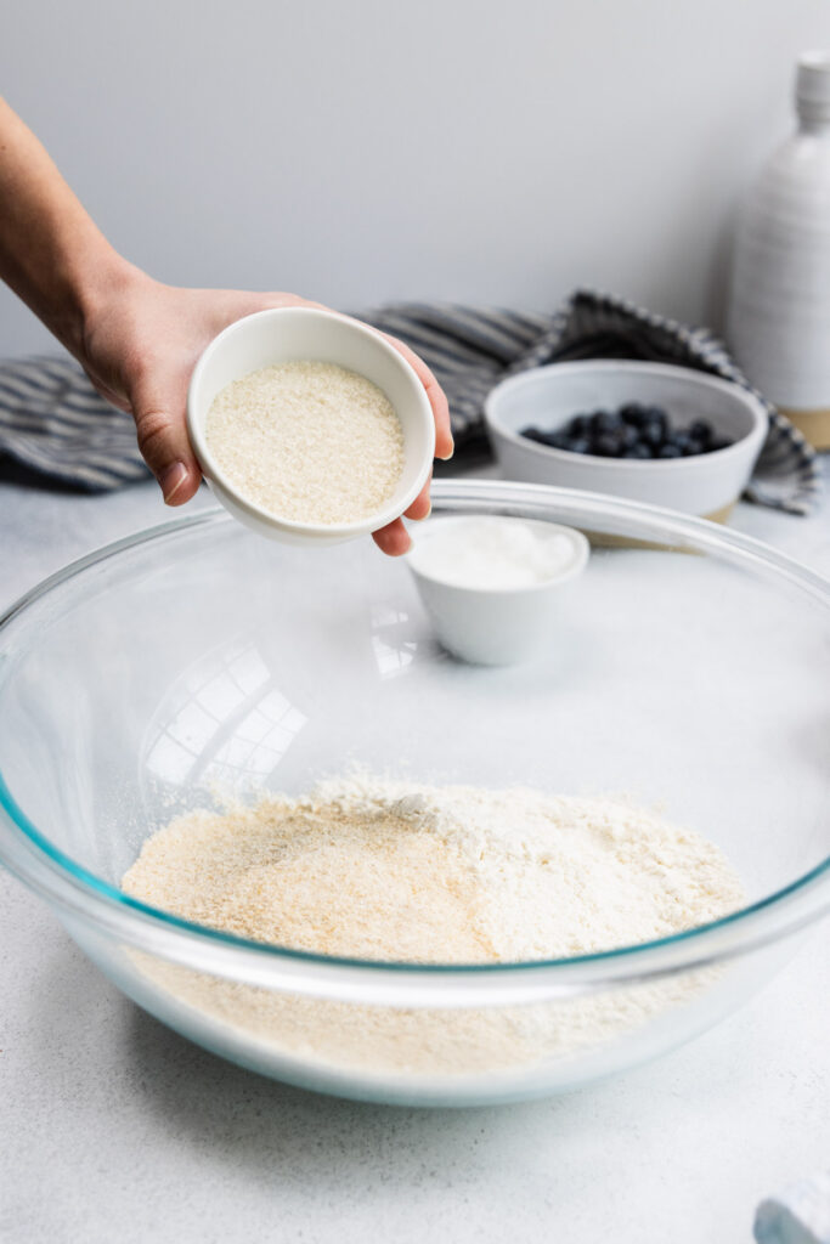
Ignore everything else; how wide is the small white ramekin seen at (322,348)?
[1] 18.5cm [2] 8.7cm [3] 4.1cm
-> [2] 8.7cm
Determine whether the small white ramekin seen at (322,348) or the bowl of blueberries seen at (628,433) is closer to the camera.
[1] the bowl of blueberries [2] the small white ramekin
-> [2] the small white ramekin
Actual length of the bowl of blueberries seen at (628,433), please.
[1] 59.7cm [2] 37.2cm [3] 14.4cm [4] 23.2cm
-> [3] 14.4cm
